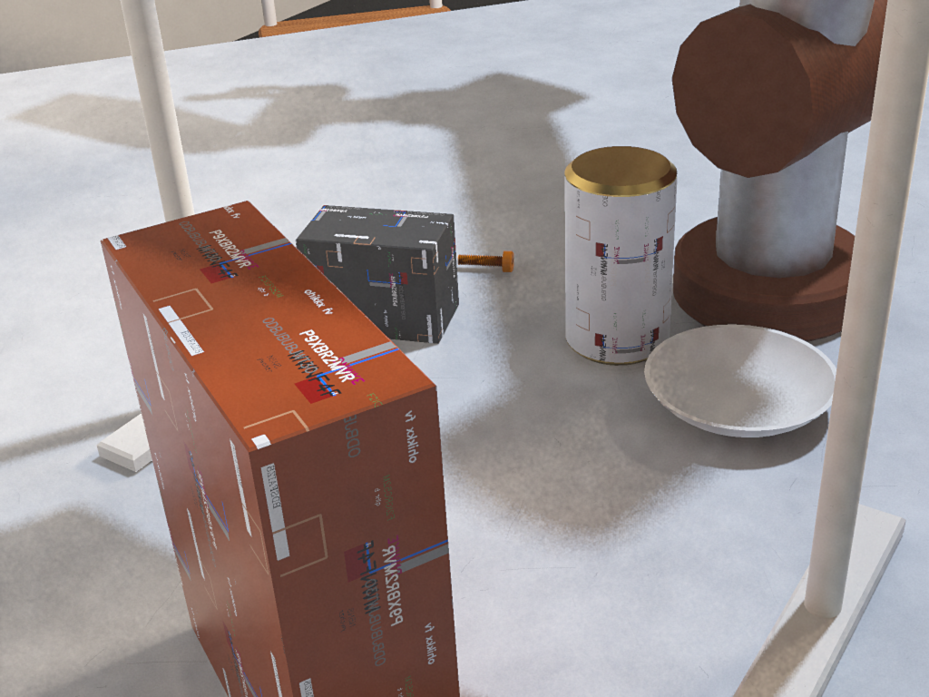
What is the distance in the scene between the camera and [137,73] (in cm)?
62.2

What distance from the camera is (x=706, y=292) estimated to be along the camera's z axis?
29.93 inches

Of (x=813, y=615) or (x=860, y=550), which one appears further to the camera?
(x=860, y=550)

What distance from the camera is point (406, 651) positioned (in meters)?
0.412

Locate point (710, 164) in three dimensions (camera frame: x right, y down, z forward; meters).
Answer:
(0.205, -0.153, 0.994)

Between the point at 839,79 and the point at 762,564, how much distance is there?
11.03 inches

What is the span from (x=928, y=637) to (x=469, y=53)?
87.0cm

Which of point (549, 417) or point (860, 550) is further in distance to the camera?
point (549, 417)

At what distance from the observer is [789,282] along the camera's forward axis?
751 mm

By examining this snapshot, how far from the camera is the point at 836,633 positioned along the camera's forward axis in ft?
1.744

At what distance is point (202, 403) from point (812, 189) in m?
0.470

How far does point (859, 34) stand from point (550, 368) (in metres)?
0.265

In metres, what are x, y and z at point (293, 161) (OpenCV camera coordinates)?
(-0.149, -0.163, 1.042)

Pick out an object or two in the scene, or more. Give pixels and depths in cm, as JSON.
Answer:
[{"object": "box", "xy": [389, 266], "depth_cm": 75.4}]

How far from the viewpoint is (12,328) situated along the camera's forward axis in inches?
32.32

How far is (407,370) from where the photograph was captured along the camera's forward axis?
37.1 centimetres

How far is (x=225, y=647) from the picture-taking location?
49.5 cm

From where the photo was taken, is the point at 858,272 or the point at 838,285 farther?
the point at 838,285
